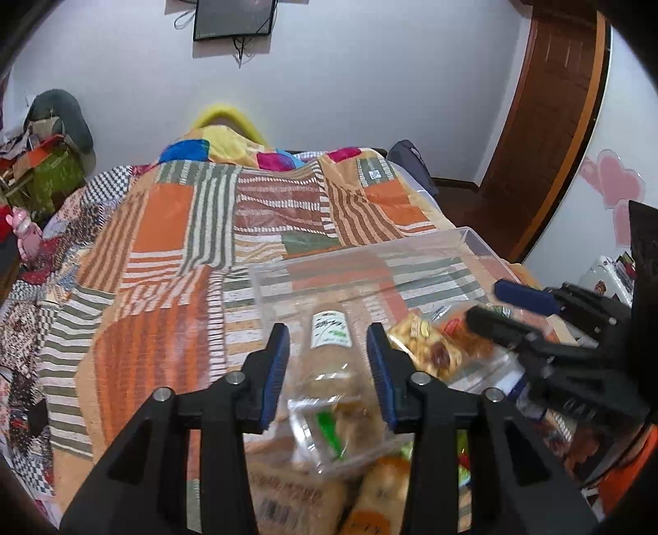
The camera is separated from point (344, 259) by 219 millimeters.
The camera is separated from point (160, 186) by 448 millimeters.
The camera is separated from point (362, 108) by 1317 millimeters.
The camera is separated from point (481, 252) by 253 millimeters.
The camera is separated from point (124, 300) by 277 millimeters.
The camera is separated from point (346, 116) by 1339 millimeters.
